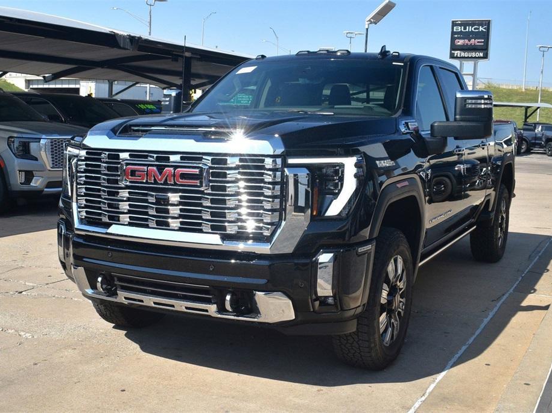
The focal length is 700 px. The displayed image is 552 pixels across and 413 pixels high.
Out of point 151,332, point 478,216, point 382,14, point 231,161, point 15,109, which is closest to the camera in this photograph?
point 231,161

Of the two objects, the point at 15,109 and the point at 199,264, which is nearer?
the point at 199,264

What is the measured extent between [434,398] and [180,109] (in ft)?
10.6

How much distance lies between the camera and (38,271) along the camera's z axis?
6712 mm

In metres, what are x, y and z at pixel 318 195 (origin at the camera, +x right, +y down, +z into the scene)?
(0.22, -0.06, 3.66)

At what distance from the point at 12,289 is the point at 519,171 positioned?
19.4 meters

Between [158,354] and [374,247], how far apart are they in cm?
163

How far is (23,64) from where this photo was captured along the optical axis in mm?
19199

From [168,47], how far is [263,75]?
10.8 m

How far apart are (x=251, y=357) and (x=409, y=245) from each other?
1267mm

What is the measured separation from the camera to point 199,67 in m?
20.9

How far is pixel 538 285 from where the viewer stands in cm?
669

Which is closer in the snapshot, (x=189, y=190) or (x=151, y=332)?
(x=189, y=190)

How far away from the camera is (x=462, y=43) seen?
1696 inches

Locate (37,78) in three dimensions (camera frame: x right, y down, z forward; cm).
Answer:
(-2245, -1208, 6609)

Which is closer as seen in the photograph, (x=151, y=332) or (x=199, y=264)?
(x=199, y=264)

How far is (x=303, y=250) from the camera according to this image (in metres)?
3.63

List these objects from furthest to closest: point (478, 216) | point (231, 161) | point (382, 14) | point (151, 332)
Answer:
point (382, 14)
point (478, 216)
point (151, 332)
point (231, 161)

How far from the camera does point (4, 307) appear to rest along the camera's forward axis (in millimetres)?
5469

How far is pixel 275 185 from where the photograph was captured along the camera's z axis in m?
3.65

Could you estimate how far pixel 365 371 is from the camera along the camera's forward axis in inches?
168

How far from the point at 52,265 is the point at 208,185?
377 centimetres

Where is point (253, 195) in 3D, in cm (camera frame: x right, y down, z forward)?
(-12, -6, 368)
